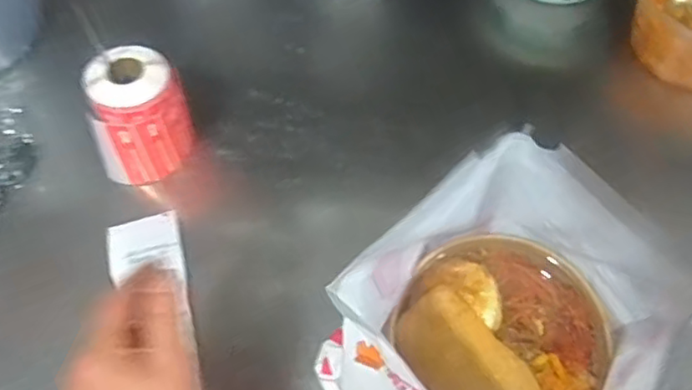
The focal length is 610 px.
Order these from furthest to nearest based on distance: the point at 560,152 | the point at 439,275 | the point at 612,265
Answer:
1. the point at 439,275
2. the point at 612,265
3. the point at 560,152

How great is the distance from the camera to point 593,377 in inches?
17.23

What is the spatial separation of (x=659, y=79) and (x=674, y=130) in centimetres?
6.4

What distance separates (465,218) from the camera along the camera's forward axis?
43.3 cm

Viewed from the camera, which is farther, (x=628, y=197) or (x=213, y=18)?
(x=213, y=18)

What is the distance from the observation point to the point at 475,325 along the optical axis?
0.437 m

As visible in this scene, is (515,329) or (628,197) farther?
(628,197)

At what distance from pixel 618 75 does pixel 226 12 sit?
51.5 centimetres

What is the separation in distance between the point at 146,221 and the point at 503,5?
47.7cm

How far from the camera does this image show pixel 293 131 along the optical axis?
0.625 meters

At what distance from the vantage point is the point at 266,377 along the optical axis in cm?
52.8

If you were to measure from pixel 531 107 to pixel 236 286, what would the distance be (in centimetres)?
44.5

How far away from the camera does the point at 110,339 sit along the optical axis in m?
0.348

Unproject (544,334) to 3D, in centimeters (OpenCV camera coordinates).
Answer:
(14.7, 10.2, 44.5)

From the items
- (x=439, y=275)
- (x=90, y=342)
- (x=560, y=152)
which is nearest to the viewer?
(x=90, y=342)

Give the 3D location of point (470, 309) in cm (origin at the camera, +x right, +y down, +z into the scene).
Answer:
(9.1, 8.2, 44.4)

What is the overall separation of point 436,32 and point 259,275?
0.412 metres

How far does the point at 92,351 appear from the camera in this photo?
34.3cm

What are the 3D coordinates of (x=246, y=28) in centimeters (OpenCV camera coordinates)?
(-13.3, -22.7, 84.4)

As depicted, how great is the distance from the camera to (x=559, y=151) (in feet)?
1.252

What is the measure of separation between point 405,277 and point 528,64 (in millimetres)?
426

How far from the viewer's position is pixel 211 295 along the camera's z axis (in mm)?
547

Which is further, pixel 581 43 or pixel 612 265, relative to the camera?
pixel 581 43
